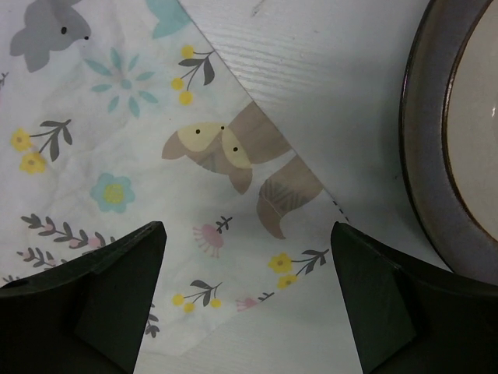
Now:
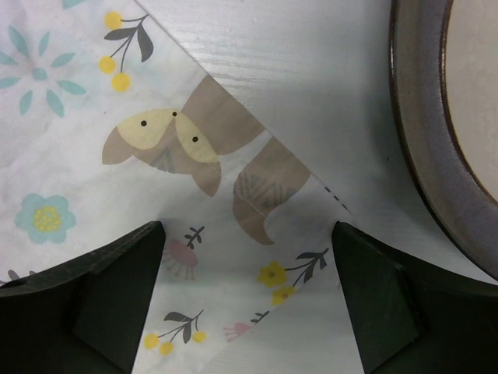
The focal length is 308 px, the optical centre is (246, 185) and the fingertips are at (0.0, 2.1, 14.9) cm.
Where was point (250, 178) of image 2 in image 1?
[274, 185]
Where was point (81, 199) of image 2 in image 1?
[141, 181]
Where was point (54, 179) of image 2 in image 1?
[123, 164]
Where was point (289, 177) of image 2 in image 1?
[305, 188]
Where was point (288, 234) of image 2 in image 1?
[298, 233]
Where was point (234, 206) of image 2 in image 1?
[258, 205]
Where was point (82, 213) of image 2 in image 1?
[140, 192]
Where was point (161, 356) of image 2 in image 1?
[184, 313]
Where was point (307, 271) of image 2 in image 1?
[309, 265]
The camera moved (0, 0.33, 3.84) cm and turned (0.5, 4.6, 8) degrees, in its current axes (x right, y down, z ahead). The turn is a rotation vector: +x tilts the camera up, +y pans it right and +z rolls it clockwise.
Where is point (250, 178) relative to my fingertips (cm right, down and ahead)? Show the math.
In image 1: (274, 185)
Lens distortion: small
Corrected for the turn = (274, 185) rotated by (-0.5, -4.6, -8) degrees = (249, 186)
Disparity in y = 186 - 178 = 8 px, too small to triangulate
Depth ≈ 14.4 cm
Right of the camera = (x - centre x) * depth / focal length = (250 - 246) * 14.4 / 308 = 0.2 cm
Down from the camera = (y - centre y) * depth / focal length = (178 - 185) * 14.4 / 308 = -0.3 cm
From the fingertips = (right, down, depth) - fingertips = (0.2, -0.3, 14.4) - (0.0, 2.1, 14.9) = (0.2, -2.4, -0.5) cm
Is that point where the fingertips would close? no
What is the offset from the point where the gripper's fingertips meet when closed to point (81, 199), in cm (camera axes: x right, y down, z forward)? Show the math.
In image 1: (141, 181)
Lens distortion: small, but there's too little parallax to triangulate reliably
Depth ≈ 14.8 cm
Right of the camera = (x - centre x) * depth / focal length = (81 - 246) * 14.8 / 308 = -7.9 cm
Down from the camera = (y - centre y) * depth / focal length = (199 - 185) * 14.8 / 308 = 0.7 cm
From the fingertips = (right, down, depth) - fingertips = (-7.9, 0.7, 14.8) - (0.0, 2.1, 14.9) = (-7.9, -1.4, -0.1) cm
Is that point where the fingertips would close? no
